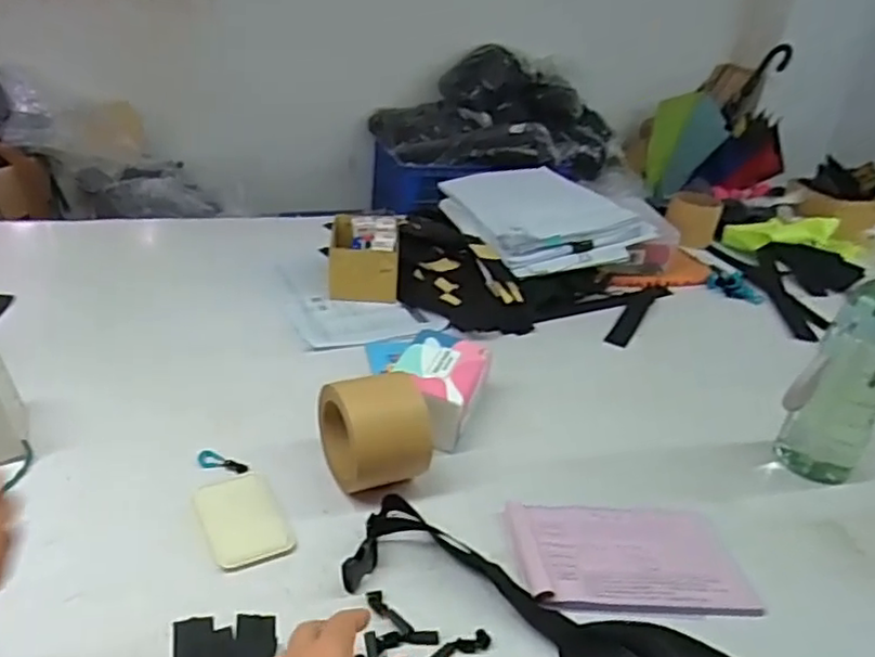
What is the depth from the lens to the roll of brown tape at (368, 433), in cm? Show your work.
Edge pixels: (375, 374), (375, 489)
Physical size parallel to the image plane ≈ 11.2 cm
Size in pixels = 489 − 374 = 115 px
Focal length ≈ 690 px
Distance from the camera = focal length × physical size ÷ size in pixels = 690 × 11.2 ÷ 115 = 67.2 cm
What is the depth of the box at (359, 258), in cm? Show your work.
Edge pixels: (365, 214), (364, 302)
Physical size parallel to the image plane ≈ 13.3 cm
Size in pixels = √((365 − 364)² + (302 − 214)²) = 88 px
Distance from the camera = focal length × physical size ÷ size in pixels = 690 × 13.3 ÷ 88 = 104.3 cm
